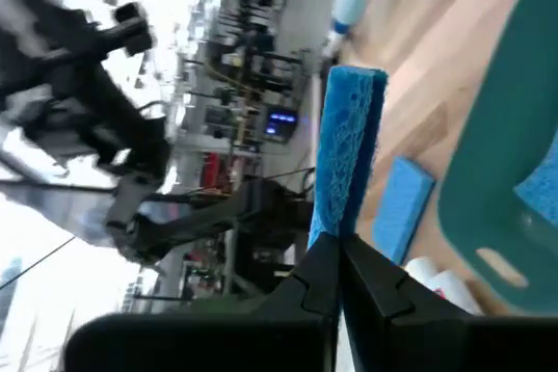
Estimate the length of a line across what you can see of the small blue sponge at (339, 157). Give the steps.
Real size ≈ 1.5 cm
Endpoints: (317, 154), (370, 163)
Apparent size = √((370 − 317)² + (163 − 154)²) = 54 px
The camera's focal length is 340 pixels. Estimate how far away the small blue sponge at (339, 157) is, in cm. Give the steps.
Depth = focal length × real size ÷ apparent size = 340 × 1.5 ÷ 54 = 9.4 cm
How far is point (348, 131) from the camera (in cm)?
9.3
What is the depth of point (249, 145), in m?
5.874
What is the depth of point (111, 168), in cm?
42.4
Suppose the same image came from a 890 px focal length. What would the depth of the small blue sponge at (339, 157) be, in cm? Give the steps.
Depth = focal length × real size ÷ apparent size = 890 × 1.5 ÷ 54 = 24.7 cm
